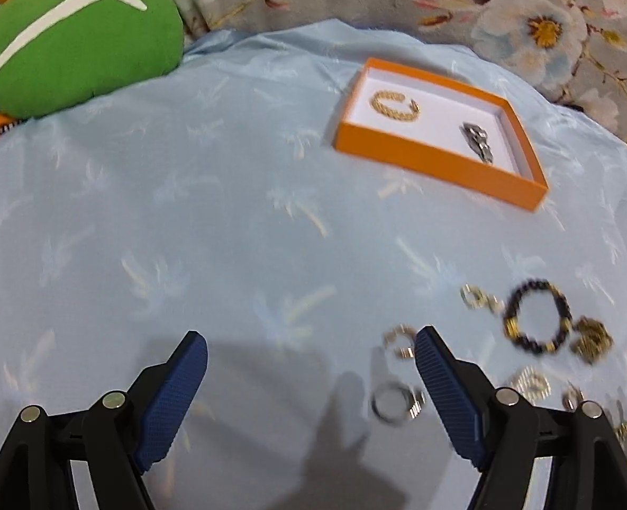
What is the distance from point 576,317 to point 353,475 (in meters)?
0.197

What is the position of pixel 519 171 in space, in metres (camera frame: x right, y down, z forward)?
(0.232, -0.091, 0.304)

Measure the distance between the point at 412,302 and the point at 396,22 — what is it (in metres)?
0.470

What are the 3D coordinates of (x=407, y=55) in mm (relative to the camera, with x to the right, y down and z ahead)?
(133, -278, 383)

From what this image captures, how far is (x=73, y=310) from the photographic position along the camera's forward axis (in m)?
0.145

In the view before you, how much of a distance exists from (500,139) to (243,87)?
32.5cm

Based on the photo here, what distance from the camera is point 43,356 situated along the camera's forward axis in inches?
4.85

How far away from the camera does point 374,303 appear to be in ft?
0.578

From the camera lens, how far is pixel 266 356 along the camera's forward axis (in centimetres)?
14.9

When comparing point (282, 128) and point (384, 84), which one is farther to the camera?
point (384, 84)

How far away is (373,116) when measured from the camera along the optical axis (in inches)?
13.08

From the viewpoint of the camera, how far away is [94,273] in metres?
0.164

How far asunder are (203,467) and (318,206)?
6.96 inches

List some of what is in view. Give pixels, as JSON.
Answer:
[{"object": "silver ring", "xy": [396, 403]}]

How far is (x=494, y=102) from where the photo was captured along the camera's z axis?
365 millimetres

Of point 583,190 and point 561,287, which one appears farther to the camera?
point 583,190

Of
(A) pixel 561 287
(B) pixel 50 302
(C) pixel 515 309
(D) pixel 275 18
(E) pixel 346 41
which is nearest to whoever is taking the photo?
(B) pixel 50 302

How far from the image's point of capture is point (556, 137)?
0.364m
